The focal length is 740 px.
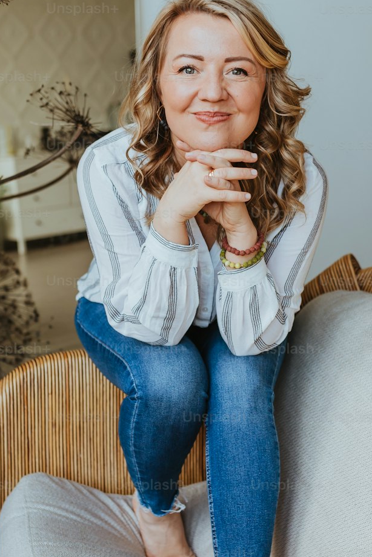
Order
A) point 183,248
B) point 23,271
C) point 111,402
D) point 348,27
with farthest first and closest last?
point 348,27, point 23,271, point 111,402, point 183,248

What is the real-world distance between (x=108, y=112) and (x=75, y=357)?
3.18 feet

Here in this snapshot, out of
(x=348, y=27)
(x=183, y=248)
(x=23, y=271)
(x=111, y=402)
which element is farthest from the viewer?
(x=348, y=27)

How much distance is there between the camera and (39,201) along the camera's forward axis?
2.23 meters

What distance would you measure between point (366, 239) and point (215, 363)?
2.07 meters

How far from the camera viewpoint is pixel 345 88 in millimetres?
2885

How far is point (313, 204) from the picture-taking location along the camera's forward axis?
51.6 inches

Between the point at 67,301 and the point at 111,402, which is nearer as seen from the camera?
the point at 111,402

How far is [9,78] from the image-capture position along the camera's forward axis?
2084mm

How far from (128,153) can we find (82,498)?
0.65m

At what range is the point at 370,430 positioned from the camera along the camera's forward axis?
121cm

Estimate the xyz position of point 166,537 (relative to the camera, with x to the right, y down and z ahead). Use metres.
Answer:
(-0.04, 0.48, 1.35)

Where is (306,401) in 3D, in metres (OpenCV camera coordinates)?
(0.22, 0.22, 1.34)

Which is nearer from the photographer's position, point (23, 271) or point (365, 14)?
point (23, 271)

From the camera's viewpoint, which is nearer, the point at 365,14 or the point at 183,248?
the point at 183,248

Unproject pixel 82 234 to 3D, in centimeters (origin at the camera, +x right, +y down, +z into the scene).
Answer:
(-32, -14, 231)

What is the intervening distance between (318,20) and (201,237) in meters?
1.69

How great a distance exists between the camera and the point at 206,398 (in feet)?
4.07

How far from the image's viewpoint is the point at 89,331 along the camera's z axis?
1.36m

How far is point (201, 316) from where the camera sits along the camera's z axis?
134cm

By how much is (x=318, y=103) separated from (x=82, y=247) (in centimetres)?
110

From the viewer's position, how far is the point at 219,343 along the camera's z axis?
1.30 metres

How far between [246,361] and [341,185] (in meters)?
1.91
